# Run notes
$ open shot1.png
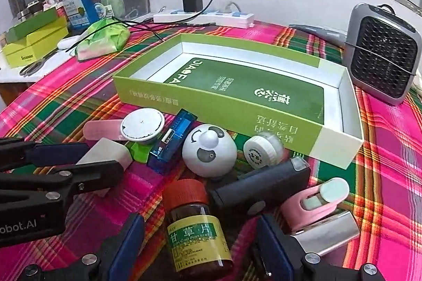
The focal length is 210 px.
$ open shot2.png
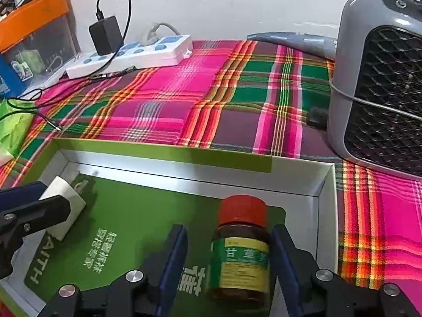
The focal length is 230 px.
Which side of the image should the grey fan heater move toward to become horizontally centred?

left

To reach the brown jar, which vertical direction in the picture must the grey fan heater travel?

down

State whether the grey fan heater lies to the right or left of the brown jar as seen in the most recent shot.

right

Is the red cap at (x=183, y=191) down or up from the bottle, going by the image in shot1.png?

up

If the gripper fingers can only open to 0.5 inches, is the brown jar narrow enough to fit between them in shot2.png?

No.

